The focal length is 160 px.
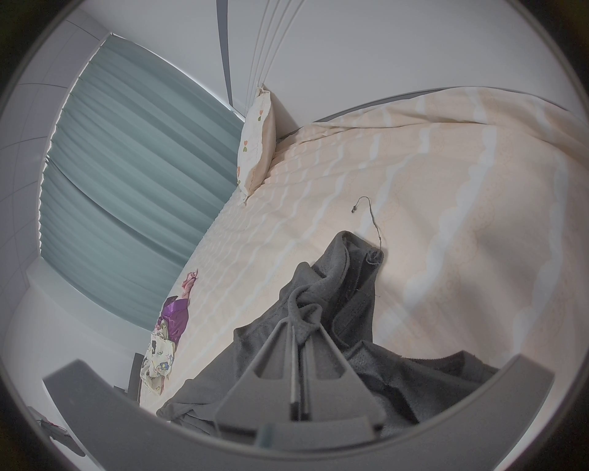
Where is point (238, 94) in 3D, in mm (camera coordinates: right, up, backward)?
(-290, 738, -629)

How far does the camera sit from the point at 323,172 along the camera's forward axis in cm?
28.1

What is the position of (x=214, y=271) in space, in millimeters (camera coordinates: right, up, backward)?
(-238, -107, -440)

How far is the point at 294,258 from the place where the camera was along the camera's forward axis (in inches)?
8.08

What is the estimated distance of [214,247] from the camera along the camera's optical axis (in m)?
0.60

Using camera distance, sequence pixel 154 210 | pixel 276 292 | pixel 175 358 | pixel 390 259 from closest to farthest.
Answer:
pixel 390 259 < pixel 276 292 < pixel 175 358 < pixel 154 210

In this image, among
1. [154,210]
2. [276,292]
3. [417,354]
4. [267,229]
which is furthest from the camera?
[154,210]

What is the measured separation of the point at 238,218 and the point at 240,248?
7.78 inches

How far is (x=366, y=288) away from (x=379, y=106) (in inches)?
11.96

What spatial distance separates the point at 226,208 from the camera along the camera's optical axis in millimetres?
965

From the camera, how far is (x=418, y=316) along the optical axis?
3.16 inches

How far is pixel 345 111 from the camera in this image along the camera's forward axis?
0.31 m

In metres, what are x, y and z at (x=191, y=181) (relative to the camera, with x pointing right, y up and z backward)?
(-0.977, 0.521, -1.306)

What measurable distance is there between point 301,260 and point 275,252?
0.207 feet

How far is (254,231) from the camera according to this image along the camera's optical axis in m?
0.36

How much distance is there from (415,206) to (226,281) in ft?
1.18

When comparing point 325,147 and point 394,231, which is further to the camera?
point 325,147

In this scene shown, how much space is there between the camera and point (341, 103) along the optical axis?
11.59 inches

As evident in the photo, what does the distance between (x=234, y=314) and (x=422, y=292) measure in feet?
0.84

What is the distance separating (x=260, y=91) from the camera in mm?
441

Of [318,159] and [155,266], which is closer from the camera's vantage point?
[318,159]

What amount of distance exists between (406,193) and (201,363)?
16.44 inches

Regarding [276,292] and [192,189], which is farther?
[192,189]
